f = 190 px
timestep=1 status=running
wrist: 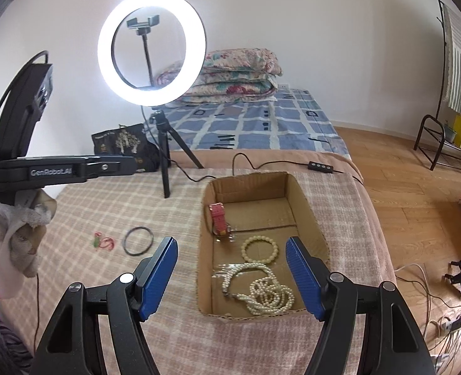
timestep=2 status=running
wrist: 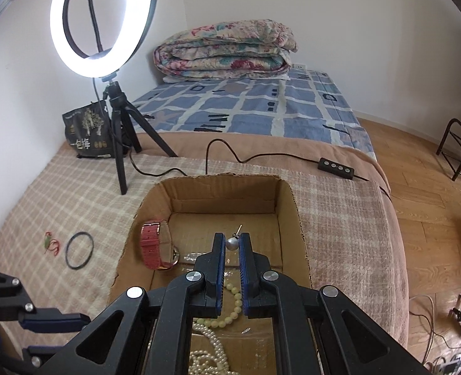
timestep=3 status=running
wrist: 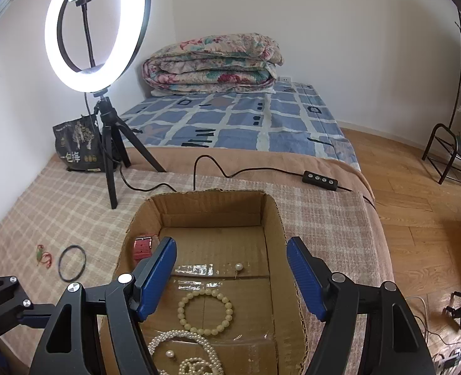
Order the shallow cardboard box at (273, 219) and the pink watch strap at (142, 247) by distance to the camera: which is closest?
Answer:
the pink watch strap
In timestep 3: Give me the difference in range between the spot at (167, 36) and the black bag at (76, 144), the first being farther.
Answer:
roughly 0.647 meters
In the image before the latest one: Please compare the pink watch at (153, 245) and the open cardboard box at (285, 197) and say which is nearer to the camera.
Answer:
the pink watch
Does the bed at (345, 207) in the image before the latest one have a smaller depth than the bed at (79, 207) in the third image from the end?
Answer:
yes
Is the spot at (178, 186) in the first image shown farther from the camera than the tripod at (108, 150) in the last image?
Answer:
yes
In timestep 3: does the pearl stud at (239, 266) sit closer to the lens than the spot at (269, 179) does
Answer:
yes
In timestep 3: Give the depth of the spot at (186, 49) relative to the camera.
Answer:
roughly 0.758 meters
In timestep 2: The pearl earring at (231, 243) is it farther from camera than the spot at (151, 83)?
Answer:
no
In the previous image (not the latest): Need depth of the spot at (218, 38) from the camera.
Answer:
roughly 0.706 meters
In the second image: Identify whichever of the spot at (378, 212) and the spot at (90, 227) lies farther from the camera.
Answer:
the spot at (90, 227)
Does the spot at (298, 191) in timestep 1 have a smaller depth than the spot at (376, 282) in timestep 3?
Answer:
no
